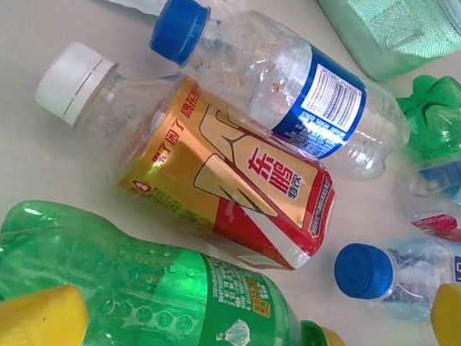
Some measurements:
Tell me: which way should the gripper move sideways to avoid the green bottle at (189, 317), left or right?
Right
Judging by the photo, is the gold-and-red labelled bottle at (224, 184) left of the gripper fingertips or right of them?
Left
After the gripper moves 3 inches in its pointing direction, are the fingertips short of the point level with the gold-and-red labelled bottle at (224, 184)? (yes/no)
No
